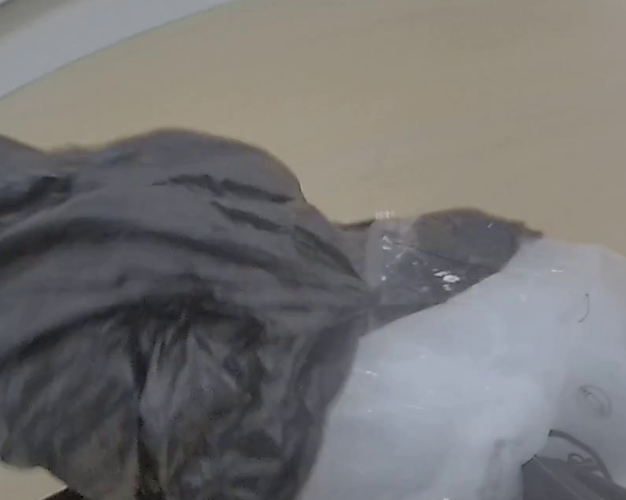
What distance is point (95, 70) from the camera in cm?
31.1

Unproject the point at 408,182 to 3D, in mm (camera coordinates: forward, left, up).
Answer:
(166, -40, 28)

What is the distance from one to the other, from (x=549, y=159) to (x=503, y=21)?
0.152 meters

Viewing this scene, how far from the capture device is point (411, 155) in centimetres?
17.6

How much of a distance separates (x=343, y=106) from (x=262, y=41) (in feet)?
0.372

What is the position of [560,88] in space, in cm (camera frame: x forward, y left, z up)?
(19.3, -13.4, 9.0)

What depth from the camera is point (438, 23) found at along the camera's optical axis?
0.256 m

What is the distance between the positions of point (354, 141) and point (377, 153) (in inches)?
0.58

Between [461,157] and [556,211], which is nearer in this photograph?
[556,211]

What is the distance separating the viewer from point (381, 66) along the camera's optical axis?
0.228 meters

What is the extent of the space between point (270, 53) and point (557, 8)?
223 millimetres

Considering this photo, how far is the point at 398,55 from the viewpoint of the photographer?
23.3 centimetres

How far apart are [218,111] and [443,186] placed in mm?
136

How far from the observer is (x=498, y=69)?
211 mm

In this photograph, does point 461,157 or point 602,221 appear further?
point 461,157

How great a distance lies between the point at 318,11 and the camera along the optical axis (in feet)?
0.966

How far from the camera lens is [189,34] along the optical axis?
31.1 cm

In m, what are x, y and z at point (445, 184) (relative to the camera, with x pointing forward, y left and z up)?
(0.162, -0.054, 0.027)

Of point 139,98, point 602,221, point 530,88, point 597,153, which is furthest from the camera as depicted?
point 139,98

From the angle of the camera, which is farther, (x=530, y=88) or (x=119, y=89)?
(x=119, y=89)

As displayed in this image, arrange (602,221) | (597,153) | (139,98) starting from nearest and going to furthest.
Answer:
1. (602,221)
2. (597,153)
3. (139,98)

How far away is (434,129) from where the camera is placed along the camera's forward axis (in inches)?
7.25

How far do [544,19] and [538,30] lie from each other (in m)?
0.025
